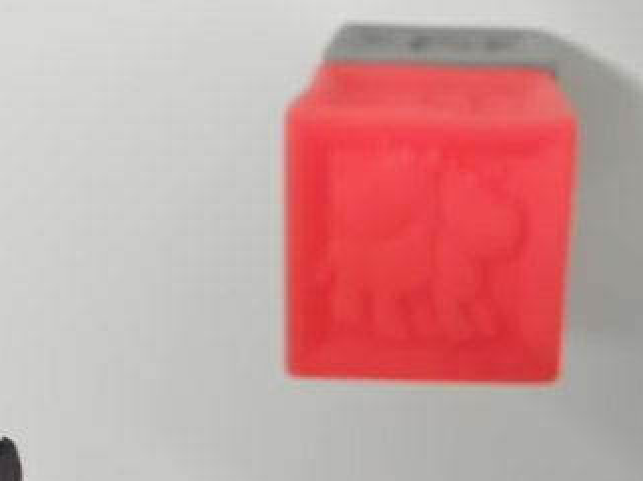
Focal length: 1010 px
- Work out how far pixel (260, 30) is from the camera's viewpoint. Give it in millimetres. A rough figure will do. Digits only.
= 286
- Where along the depth axis is pixel (298, 40), counting from the camera (millimetres)? A rough figure will do. Digits only.
= 286
- Which is at less depth: pixel (546, 336) or pixel (168, 88)?
= pixel (546, 336)
- Estimate the real-world distance between pixel (426, 346) and pixel (546, 336). Give it in millimetres. A rough figure will do. Digits only.
= 23
- Which of pixel (498, 6) and pixel (426, 346) is at the greater distance from the camera?
= pixel (498, 6)
- Say the depth of pixel (318, 172). Give it in millimetres. A rough figure will do. Digits only.
= 186
- Quick check: how far is pixel (318, 172) from pixel (168, 88) (millimetres)? A rough figure will do. Digits only.
= 121
